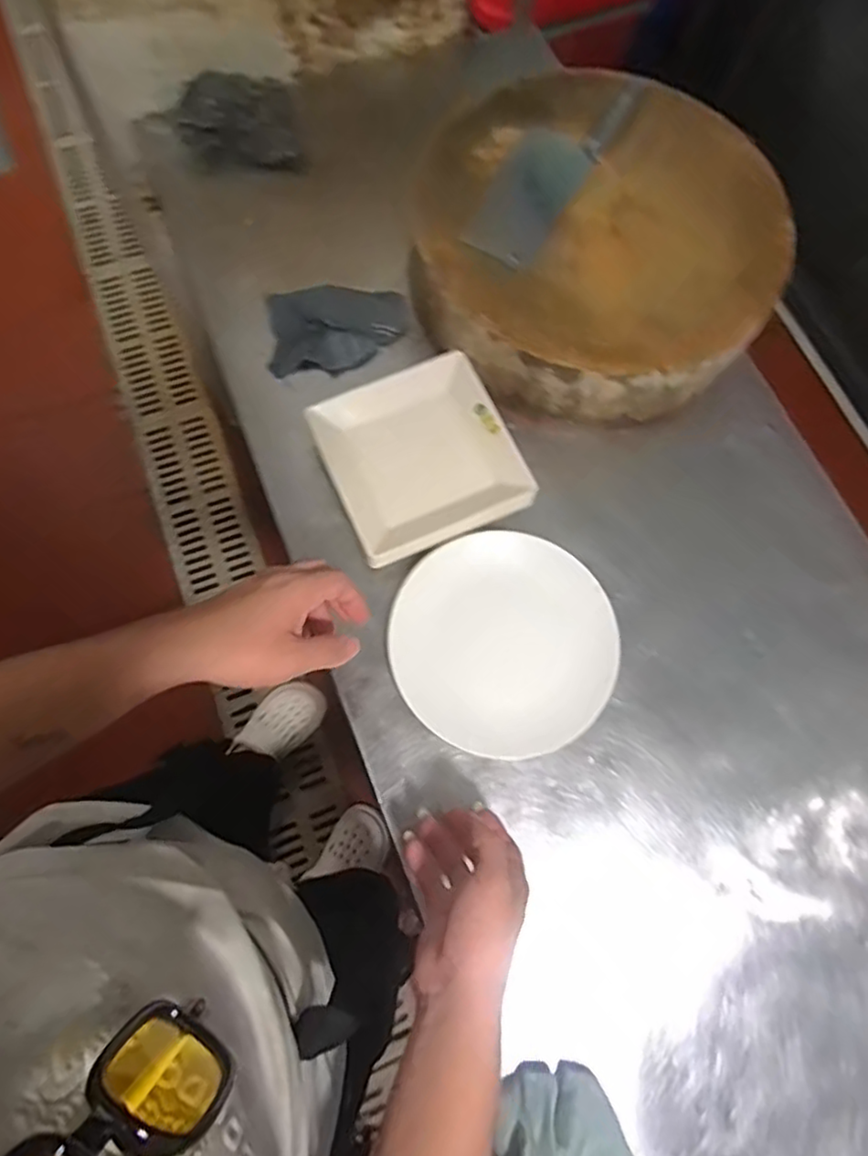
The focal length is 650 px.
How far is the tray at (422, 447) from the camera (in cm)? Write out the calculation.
Edge pixels: (334, 490), (503, 421)
True span ≈ 19.5 cm
Span in pixels = √((503 - 334)² + (490 - 421)²) = 183 px
Distance from the camera = focal length · true span / span in pixels = 650 · 19.5 / 183 = 69.3 cm
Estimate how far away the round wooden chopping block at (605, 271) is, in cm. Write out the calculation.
Edge pixels: (413, 245), (795, 245)
True span ≈ 43.6 cm
Span in pixels = 795 - 413 = 382 px
Distance from the camera = focal length · true span / span in pixels = 650 · 43.6 / 382 = 74.2 cm
